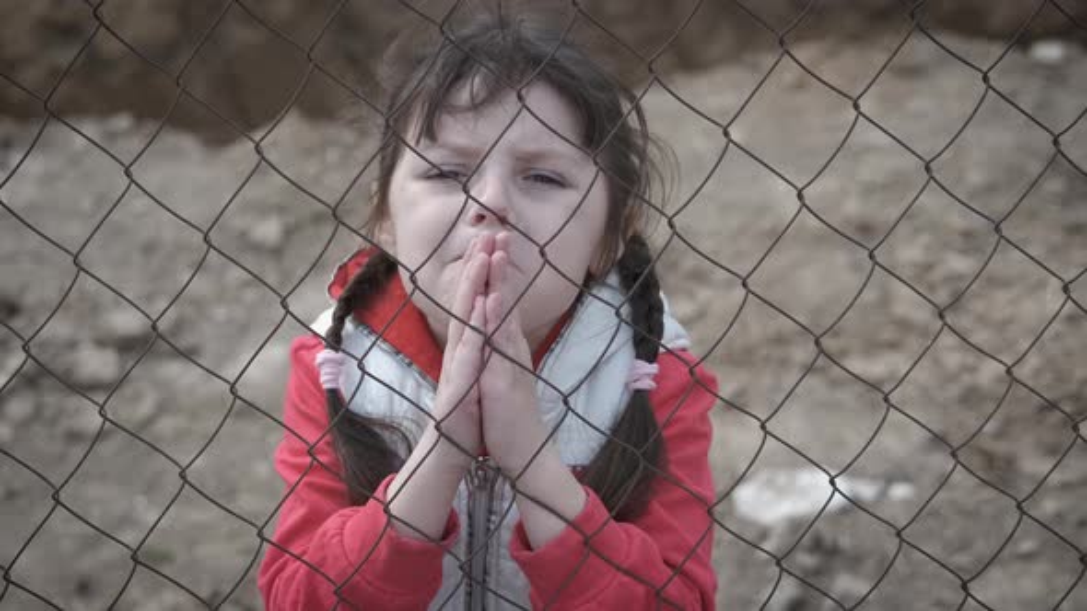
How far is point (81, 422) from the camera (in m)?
3.06
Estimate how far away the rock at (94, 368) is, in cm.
322.7
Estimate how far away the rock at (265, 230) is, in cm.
377.0
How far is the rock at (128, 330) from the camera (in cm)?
331.4
